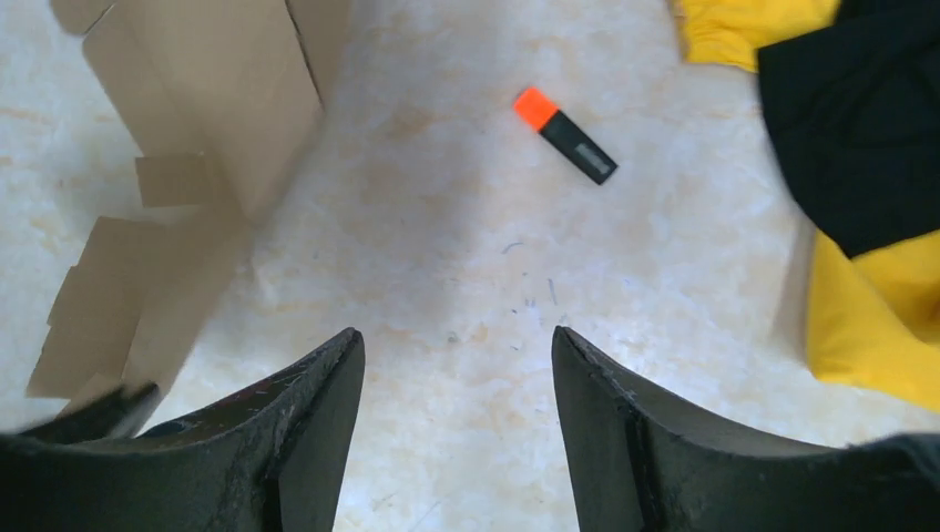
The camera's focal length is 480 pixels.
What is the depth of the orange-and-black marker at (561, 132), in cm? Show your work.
Actual size ≈ 10.5 cm
Edge pixels: (521, 94), (608, 177)
Apparent size = √((608 − 521)² + (177 − 94)²) = 120 px
Depth = focal length × actual size / apparent size = 480 × 10.5 / 120 = 42.0 cm
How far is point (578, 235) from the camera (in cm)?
43.1
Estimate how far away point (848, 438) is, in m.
0.41
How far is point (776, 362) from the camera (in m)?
0.41
